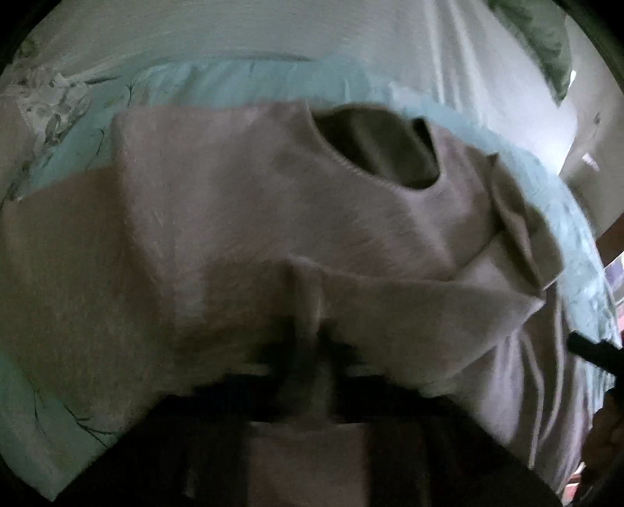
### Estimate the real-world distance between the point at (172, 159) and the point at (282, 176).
around 81 mm

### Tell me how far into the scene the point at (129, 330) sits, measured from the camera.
around 103 mm

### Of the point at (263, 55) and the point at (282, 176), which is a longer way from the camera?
the point at (263, 55)

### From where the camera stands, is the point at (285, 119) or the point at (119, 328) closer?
the point at (119, 328)

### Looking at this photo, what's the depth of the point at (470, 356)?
around 133 mm

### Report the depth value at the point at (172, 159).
around 139 mm

